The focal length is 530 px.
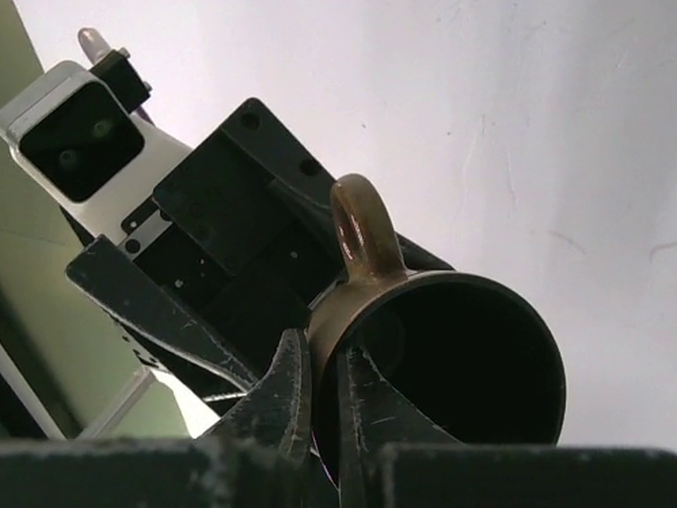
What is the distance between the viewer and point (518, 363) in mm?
165

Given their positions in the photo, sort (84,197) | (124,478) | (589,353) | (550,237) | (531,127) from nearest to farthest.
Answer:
(124,478) → (84,197) → (531,127) → (550,237) → (589,353)

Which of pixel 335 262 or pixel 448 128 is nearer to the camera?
pixel 335 262

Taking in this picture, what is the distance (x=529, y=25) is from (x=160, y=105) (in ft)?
1.52

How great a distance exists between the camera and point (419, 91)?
557 mm

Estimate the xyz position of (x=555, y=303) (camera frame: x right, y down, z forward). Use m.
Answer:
(0.269, 0.062, 0.655)

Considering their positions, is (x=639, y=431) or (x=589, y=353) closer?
(x=589, y=353)

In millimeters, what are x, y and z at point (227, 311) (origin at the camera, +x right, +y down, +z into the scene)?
(-49, 25, 231)

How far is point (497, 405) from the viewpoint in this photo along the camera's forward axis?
0.17 metres

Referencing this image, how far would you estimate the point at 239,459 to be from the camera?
0.04 metres

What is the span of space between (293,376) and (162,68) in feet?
2.15

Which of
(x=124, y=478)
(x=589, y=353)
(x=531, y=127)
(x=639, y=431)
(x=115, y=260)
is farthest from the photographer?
(x=639, y=431)

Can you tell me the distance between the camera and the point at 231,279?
0.23 metres

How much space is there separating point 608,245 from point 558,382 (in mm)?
489

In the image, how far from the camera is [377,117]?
59.1 centimetres

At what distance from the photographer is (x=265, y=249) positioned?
23.9 centimetres

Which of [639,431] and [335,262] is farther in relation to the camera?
[639,431]

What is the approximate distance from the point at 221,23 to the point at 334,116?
160mm

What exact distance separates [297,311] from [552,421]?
0.12m

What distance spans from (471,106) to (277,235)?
37.3 cm

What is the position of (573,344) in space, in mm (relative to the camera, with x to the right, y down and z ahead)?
(305, 117, 685)

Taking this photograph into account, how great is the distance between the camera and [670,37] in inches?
17.64

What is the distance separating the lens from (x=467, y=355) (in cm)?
18.3
